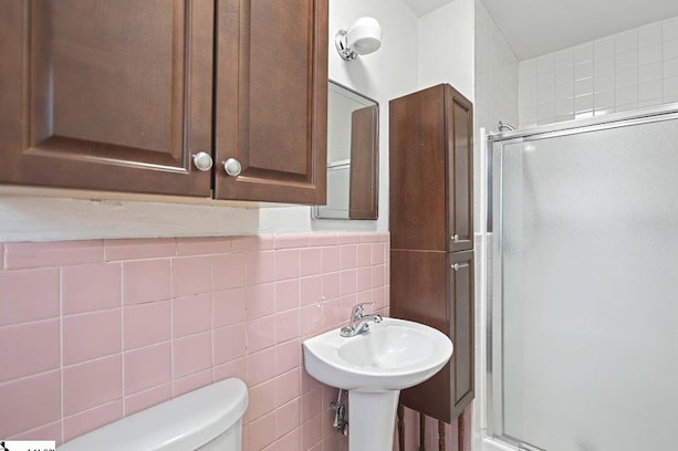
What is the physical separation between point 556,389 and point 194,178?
2016 millimetres

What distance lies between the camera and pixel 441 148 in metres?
1.39

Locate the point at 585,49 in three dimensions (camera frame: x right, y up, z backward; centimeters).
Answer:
(169, 121, -221)

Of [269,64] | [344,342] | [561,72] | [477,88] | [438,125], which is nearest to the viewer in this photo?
[269,64]

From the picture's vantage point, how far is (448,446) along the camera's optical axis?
5.58 feet

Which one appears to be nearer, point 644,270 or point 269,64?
point 269,64

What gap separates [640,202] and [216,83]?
182 cm

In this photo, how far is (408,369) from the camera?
96cm

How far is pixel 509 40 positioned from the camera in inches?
85.4

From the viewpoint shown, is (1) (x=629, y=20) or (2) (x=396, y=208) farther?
(1) (x=629, y=20)

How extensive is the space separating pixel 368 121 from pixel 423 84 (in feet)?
1.89

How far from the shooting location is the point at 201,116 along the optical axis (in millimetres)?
600

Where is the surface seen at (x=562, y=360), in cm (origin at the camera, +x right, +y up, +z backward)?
(116, -71, -168)

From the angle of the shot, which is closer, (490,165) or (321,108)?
(321,108)

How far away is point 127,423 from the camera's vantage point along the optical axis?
0.72 m

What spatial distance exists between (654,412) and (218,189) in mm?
2063

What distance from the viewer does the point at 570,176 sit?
1.64 metres

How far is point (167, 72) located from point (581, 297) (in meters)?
1.95

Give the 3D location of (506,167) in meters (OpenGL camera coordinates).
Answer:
(0.94, 0.33, -1.83)

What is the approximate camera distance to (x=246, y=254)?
3.22ft

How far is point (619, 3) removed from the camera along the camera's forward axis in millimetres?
1807

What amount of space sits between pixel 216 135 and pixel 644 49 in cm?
272

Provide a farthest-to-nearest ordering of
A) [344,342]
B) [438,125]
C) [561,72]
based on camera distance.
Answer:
1. [561,72]
2. [438,125]
3. [344,342]
